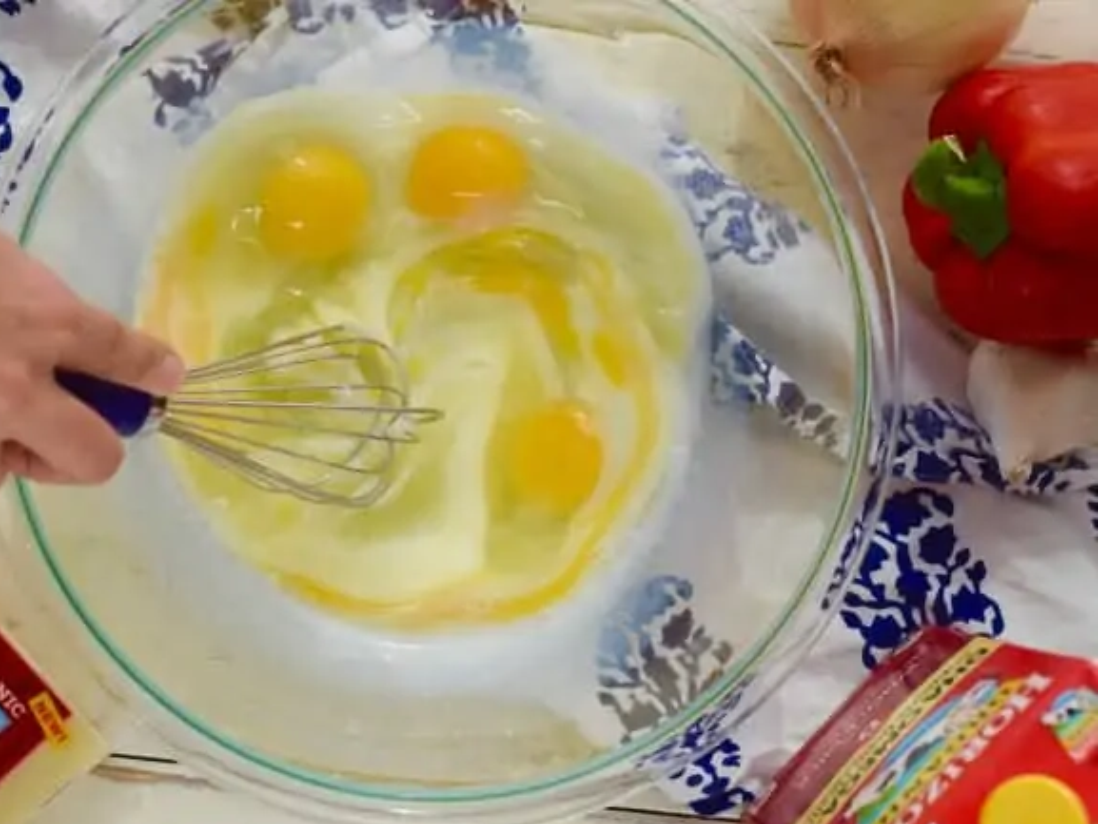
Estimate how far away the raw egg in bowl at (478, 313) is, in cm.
93.8
